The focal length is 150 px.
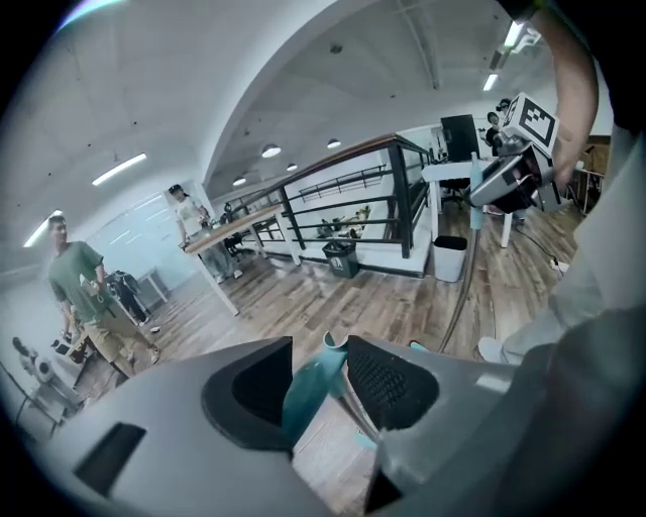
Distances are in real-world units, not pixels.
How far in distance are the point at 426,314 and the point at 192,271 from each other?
187.78 inches

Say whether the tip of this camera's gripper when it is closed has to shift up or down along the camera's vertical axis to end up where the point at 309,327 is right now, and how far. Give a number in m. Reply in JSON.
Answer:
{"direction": "down", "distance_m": 0.404}

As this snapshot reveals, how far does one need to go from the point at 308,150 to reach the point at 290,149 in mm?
845

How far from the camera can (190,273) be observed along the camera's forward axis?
3311 mm

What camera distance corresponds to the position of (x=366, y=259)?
1.384m

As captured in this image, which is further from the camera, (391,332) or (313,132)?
(313,132)

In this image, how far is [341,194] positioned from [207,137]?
6.147 meters

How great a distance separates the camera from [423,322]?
0.744m

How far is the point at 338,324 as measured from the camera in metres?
0.943

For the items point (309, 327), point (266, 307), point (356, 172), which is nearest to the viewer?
point (309, 327)

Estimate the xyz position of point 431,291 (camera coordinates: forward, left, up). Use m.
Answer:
(0.909, -0.766, -0.212)

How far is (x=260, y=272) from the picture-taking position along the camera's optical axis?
6.742 feet

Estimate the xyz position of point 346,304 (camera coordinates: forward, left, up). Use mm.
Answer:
(1080, -192, -320)

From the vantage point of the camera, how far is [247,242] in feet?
11.772

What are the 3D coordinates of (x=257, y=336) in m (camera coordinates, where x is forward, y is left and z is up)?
(1.030, 0.467, -0.571)

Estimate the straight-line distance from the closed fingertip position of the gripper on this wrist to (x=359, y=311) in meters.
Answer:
0.955

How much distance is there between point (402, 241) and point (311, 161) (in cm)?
714.4

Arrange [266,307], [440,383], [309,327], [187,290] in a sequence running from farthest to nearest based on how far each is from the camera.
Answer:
[187,290], [266,307], [309,327], [440,383]

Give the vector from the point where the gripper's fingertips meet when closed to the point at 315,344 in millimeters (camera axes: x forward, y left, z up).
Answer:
(747, 38, -457)

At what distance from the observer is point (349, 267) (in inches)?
50.04

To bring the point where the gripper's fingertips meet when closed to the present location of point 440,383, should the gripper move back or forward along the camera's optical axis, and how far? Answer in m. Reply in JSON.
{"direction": "back", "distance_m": 0.065}

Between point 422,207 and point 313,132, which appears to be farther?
point 313,132

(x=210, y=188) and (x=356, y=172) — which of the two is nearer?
(x=210, y=188)

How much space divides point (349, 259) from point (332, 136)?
623.2 centimetres

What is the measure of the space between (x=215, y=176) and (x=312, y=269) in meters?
6.279

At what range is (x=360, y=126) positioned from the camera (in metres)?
4.411

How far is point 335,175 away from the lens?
6.760 meters
